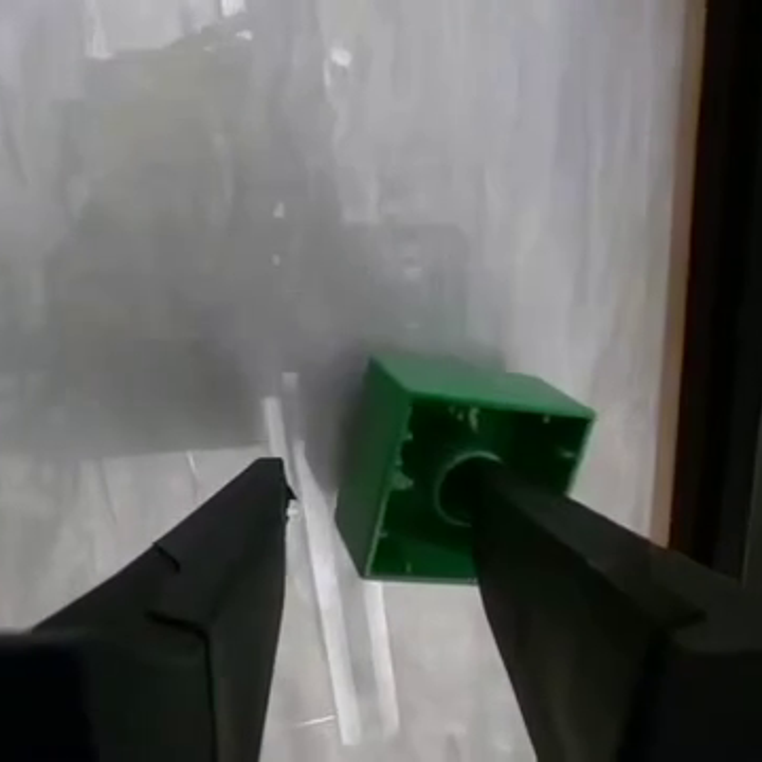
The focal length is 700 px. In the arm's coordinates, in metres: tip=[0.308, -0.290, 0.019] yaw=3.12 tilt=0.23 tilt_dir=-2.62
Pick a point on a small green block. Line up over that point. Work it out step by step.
Small green block: pixel (430, 458)
Where the gripper would land: (362, 488)
Gap right in the image ≈ 0.010 m
Gap up in the image ≈ 0.006 m
Image right, in the arm's axes = (cos(yaw), sin(yaw)) = (cos(3.12), sin(3.12)) = (-1.000, 0.022)
Image up, in the arm's axes = (-sin(yaw), cos(yaw)) = (-0.022, -1.000)
Move = gap right · image right + gap up · image up = 0.010 · (-1.000, 0.022) + 0.006 · (-0.022, -1.000) = (-0.010, -0.006) m
New position = tip + move = (0.308, -0.290) + (-0.010, -0.006) = (0.298, -0.296) m
Length of the move = √((-0.010)² + (-0.006)²) = 0.012 m
Lined up already (within 0.02 m)? 0.012 < 0.02, so yes
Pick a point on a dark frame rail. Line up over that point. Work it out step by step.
Dark frame rail: pixel (727, 297)
Where the gripper would land: (362, 488)
Gap right in the image ≈ 0.072 m
Gap up in the image ≈ 0.030 m
Image right, in the arm's axes = (cos(yaw), sin(yaw)) = (cos(3.12), sin(3.12)) = (-1.000, 0.022)
Image up, in the arm's axes = (-sin(yaw), cos(yaw)) = (-0.022, -1.000)
Move = gap right · image right + gap up · image up = 0.072 · (-1.000, 0.022) + 0.030 · (-0.022, -1.000) = (-0.073, -0.028) m
New position = tip + move = (0.308, -0.290) + (-0.073, -0.028) = (0.235, -0.318) m
Length of the move = √((-0.073)² + (-0.028)²) = 0.078 m
Lined up already (within 0.02 m)? 0.078 ≥ 0.02, so no
